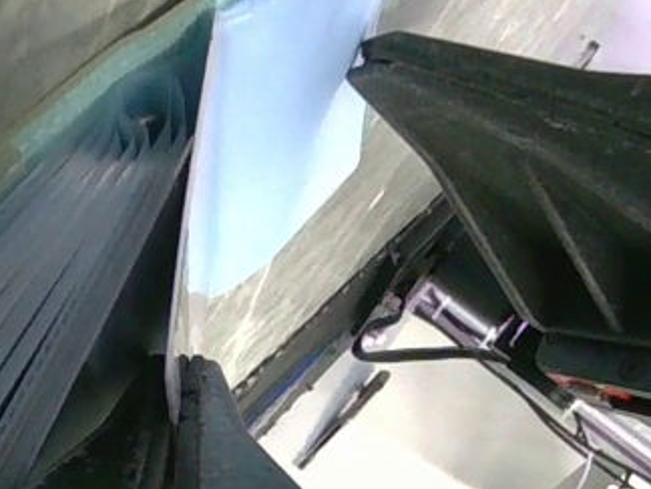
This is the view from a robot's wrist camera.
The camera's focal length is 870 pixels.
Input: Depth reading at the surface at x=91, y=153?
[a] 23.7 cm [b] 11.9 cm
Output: [b]
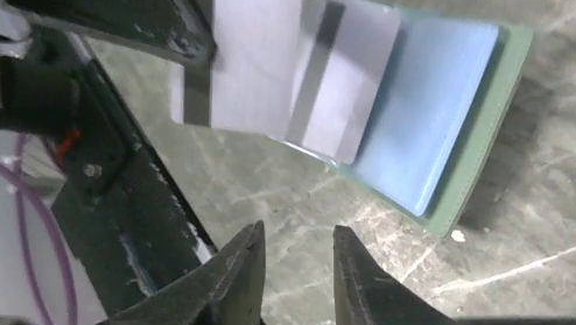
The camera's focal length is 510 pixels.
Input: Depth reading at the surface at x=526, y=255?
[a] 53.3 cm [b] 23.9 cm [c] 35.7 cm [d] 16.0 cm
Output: [b]
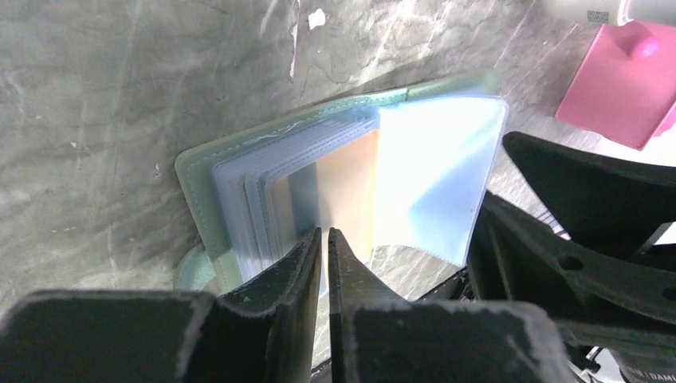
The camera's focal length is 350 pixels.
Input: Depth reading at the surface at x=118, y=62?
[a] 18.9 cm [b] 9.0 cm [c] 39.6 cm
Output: [b]
